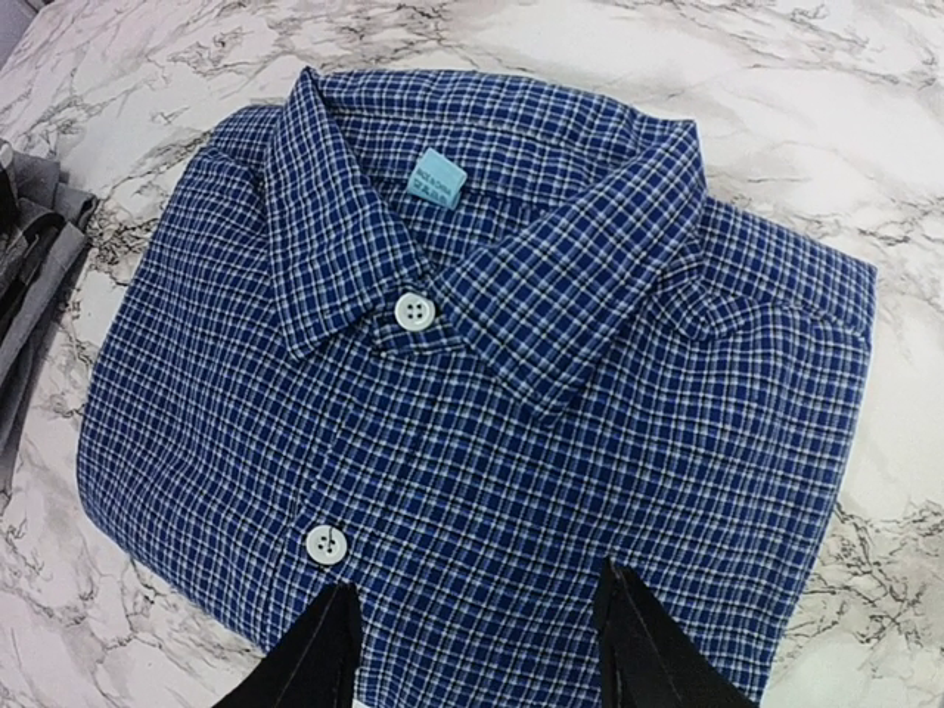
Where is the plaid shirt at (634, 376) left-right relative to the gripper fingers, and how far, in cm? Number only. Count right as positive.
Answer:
+5.3
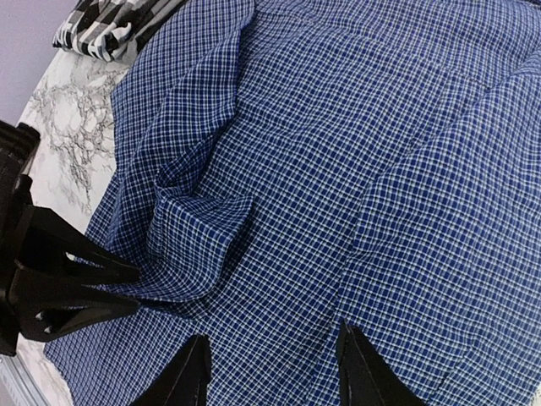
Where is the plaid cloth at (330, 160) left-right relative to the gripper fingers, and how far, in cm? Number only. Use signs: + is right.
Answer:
+4.8
